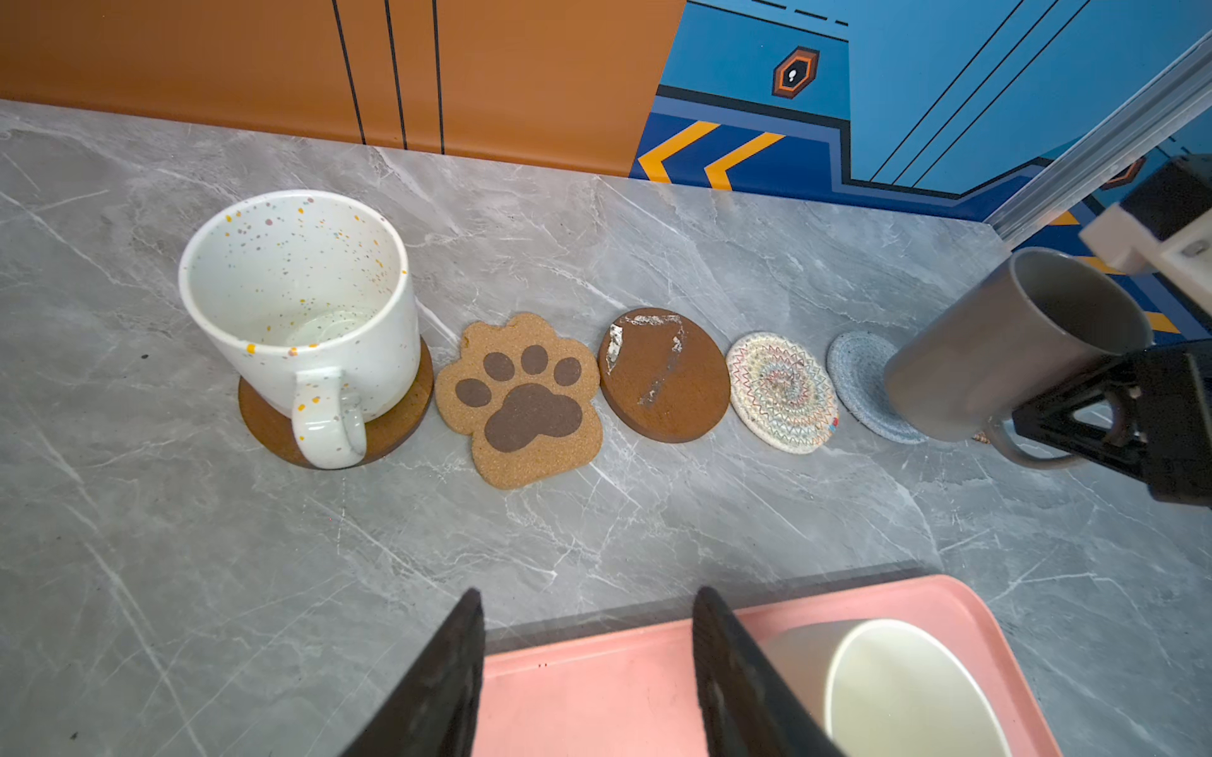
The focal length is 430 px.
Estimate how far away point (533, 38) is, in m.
0.364
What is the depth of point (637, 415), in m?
0.308
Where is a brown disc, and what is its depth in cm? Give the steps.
Position in the image: (666, 385)
Edge pixels: (609, 328), (717, 423)
Apparent span = √((717 − 609)² + (423 − 328)²) = 144 px
Actual span ≈ 10.8 cm
Depth = focal length × actual span ÷ apparent span = 430 × 10.8 ÷ 144 = 32.2 cm
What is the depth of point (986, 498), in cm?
36.2
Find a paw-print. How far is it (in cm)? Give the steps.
Position in the image: (515, 392)
Edge pixels: (446, 422), (597, 371)
Apparent span = √((597 − 446)² + (422 − 371)²) = 159 px
Actual span ≈ 11.2 cm
Depth = focal length × actual span ÷ apparent span = 430 × 11.2 ÷ 159 = 30.3 cm
